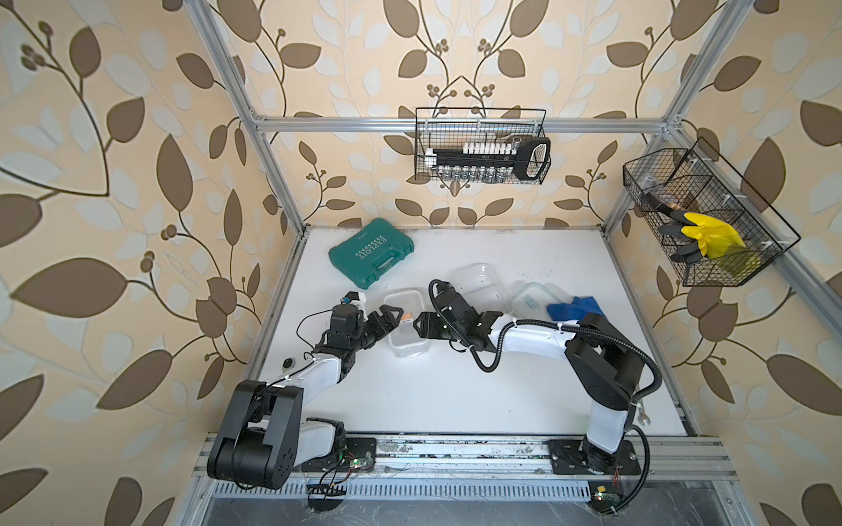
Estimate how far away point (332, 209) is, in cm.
120.3
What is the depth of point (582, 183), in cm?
111.5
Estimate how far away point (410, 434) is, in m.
0.80
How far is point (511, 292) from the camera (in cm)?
102.7
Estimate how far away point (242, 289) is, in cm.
92.2
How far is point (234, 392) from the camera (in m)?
0.45
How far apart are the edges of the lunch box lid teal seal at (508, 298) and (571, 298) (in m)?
0.20
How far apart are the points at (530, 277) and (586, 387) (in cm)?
60.3
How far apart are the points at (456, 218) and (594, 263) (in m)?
0.52
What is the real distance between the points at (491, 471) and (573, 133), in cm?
94.8
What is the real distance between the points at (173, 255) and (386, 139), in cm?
62.3
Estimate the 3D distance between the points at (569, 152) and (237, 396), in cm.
104.6
